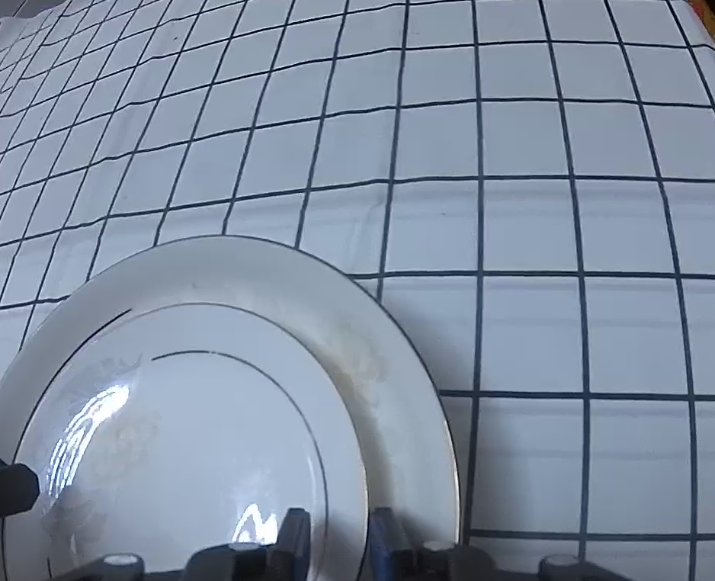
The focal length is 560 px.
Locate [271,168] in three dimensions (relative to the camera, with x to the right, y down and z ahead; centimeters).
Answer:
(-4.1, -6.0, 27.0)

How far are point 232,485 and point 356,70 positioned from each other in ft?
0.73

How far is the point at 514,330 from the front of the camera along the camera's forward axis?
0.20 m

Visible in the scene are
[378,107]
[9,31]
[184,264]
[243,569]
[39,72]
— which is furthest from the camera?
[9,31]

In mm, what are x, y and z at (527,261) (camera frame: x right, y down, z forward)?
(64, -12, 210)

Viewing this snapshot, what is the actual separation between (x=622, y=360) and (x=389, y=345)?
8.8cm

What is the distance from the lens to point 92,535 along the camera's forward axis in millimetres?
170

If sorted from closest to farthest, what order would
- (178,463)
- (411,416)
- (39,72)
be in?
(411,416)
(178,463)
(39,72)

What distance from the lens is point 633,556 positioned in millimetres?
150

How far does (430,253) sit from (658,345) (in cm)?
9.4

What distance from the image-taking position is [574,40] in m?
0.27

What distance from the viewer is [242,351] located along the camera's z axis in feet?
0.59

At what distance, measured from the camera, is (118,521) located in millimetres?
171

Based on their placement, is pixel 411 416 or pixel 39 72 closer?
pixel 411 416

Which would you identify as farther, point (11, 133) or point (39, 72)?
point (39, 72)

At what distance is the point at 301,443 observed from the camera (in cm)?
16.1

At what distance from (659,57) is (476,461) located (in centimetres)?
22.5

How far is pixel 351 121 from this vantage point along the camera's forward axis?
27.1 centimetres

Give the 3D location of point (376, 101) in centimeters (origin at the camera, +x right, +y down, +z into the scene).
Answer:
(1.0, -9.5, 27.4)

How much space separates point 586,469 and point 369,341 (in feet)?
0.27

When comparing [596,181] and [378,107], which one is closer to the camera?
[596,181]

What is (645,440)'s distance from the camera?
167 mm

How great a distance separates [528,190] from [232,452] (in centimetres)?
15.4
